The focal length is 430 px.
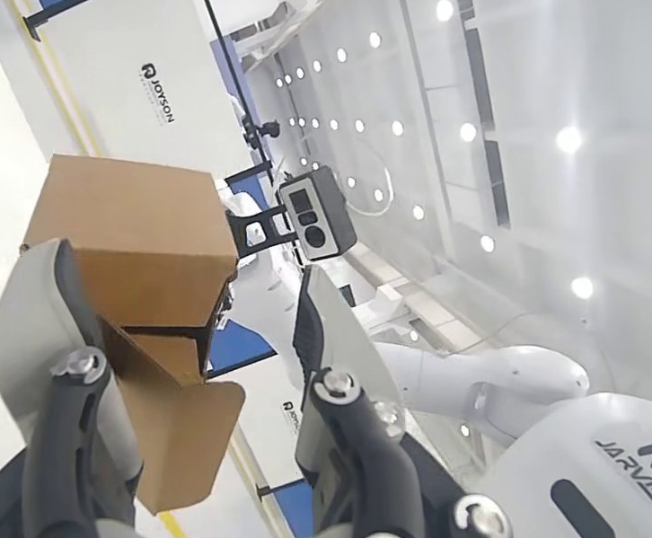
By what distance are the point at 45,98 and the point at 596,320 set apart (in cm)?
567.7

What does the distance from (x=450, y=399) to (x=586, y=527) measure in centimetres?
25.9

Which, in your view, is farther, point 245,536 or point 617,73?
point 617,73

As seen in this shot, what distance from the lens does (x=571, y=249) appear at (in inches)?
202.70

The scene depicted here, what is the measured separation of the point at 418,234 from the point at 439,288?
0.89 meters

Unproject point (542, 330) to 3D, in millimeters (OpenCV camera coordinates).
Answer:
(2590, 754, 5778)

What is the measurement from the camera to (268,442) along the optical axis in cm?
369.1

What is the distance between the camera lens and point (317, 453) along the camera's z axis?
9.4 cm

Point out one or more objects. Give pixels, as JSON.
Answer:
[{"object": "carton", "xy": [128, 229]}]

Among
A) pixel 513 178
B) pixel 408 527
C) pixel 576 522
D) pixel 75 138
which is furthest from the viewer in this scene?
pixel 513 178

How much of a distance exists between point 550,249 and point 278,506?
13.244 ft

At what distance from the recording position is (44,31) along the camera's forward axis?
233.5 cm

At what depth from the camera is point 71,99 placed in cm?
251.8

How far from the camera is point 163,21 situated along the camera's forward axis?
8.088 ft

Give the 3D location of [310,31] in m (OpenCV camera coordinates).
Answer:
(-0.229, -3.660, 6.736)

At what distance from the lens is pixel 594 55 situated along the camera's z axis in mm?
4067

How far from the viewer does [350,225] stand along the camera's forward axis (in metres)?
0.35

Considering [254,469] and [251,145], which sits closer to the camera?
[251,145]
